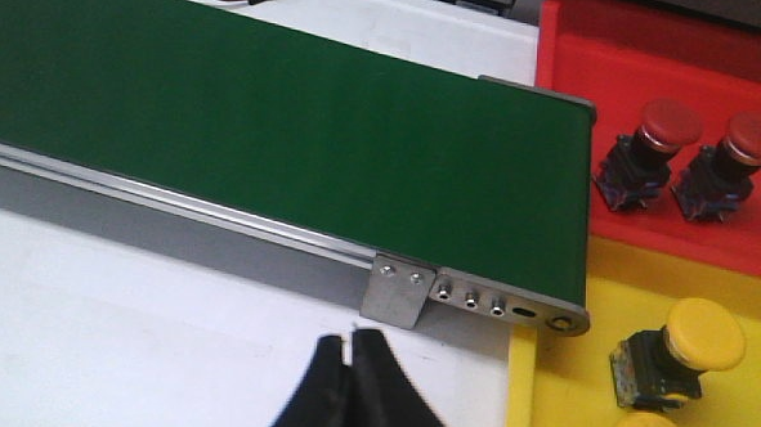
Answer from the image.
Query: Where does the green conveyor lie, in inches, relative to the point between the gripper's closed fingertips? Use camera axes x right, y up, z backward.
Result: (-1.0, 2.8, -9.7)
